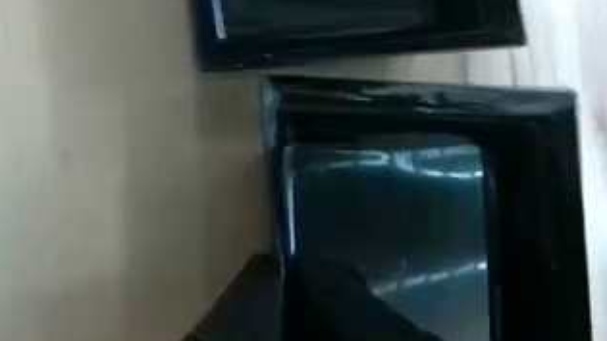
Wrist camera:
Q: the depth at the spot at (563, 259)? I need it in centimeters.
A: The distance from the camera to the spot at (563, 259) is 12.2 centimeters.
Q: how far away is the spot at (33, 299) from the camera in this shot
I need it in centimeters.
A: Looking through the camera, the spot at (33, 299) is about 10.2 centimeters away.
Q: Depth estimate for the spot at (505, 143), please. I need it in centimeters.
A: The spot at (505, 143) sits 12.4 centimeters from the camera.
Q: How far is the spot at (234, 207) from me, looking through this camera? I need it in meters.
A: Along the camera's viewing axis, the spot at (234, 207) is 0.116 meters out.
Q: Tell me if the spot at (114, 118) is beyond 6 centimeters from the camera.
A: Yep
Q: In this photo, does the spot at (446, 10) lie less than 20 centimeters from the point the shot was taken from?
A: Yep
